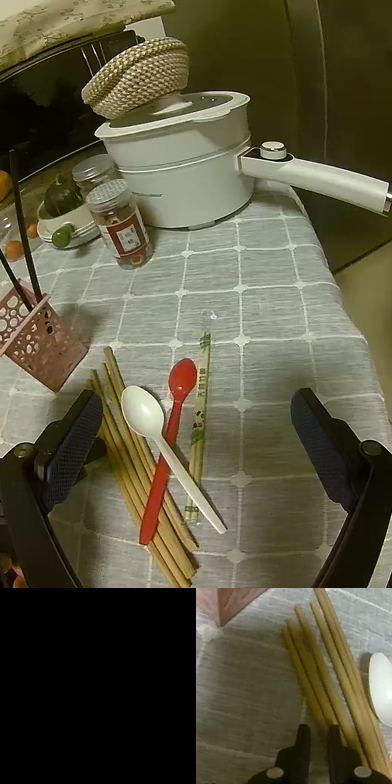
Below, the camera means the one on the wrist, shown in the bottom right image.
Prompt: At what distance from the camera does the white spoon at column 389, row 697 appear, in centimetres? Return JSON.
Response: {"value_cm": 13.6}

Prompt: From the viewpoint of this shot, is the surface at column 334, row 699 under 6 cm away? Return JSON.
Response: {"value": false}

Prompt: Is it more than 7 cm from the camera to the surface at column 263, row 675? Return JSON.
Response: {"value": true}

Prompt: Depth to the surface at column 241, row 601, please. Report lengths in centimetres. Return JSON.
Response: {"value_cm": 12.5}

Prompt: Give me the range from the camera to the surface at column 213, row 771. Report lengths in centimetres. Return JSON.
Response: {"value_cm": 11.0}

